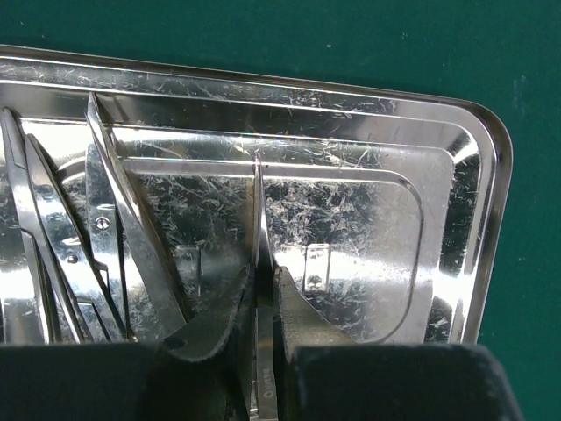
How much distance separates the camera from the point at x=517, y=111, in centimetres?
Close to 17.3 centimetres.
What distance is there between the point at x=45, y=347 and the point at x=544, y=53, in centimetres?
Best guess: 22.6 centimetres.
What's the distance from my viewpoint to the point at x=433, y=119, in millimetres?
Estimated at 159 millimetres.
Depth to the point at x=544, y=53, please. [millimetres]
The point at x=544, y=53 sits about 170 millimetres away.
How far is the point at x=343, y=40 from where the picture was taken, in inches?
It's about 5.7 inches away.
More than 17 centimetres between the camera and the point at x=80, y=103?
No.
